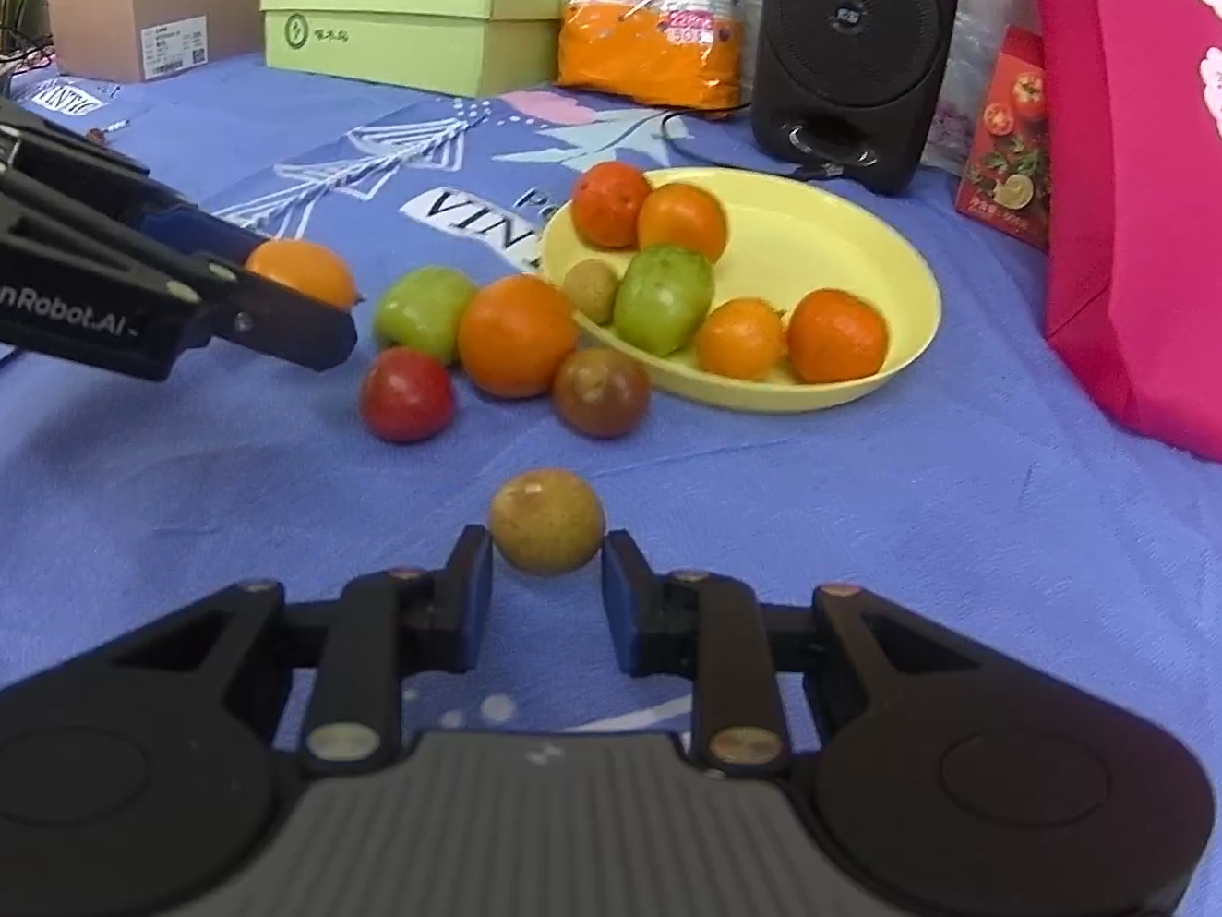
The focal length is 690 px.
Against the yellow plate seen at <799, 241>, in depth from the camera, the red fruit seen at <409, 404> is closer.
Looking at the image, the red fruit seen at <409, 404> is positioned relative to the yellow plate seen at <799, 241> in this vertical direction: down.
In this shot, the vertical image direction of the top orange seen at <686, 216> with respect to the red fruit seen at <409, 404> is up.
